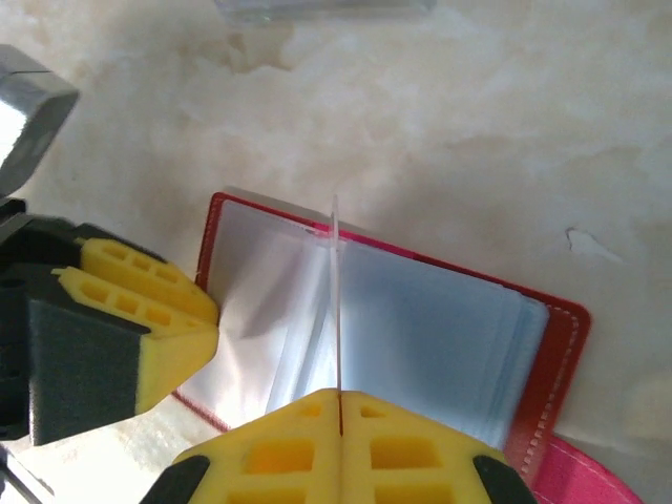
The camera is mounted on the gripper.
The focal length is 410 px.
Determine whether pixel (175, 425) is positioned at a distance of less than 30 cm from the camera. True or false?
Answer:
True.
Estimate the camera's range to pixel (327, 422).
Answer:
7.4 cm.
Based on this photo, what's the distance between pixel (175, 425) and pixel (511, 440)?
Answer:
15.8 cm.
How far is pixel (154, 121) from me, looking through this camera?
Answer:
22.4 cm.
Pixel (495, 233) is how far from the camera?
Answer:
13.8 cm.
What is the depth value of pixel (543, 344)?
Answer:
12.9 cm.
